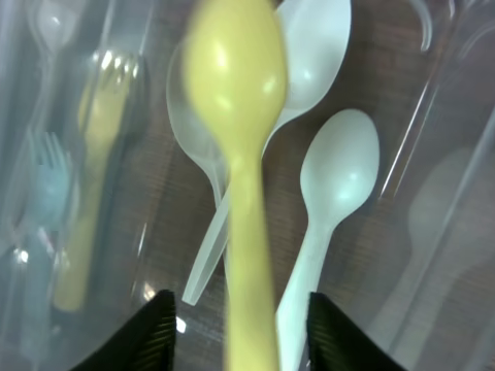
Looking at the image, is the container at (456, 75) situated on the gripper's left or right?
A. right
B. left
A.
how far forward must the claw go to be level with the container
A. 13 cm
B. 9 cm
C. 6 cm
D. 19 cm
B.
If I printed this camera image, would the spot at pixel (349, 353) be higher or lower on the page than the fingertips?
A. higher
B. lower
B.
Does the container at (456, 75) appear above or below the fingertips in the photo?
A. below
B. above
B.
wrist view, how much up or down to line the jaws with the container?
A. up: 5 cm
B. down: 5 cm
A.
